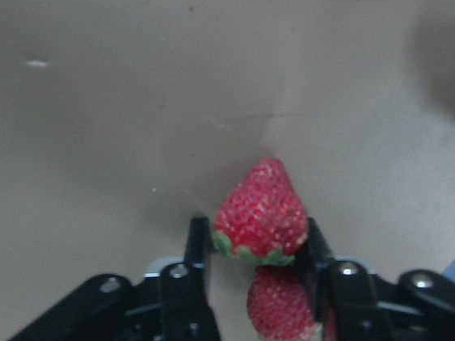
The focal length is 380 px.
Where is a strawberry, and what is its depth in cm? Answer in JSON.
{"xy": [261, 221], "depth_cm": 12.2}
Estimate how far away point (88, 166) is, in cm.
13.3
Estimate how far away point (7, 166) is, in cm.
13.2
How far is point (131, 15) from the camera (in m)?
0.110
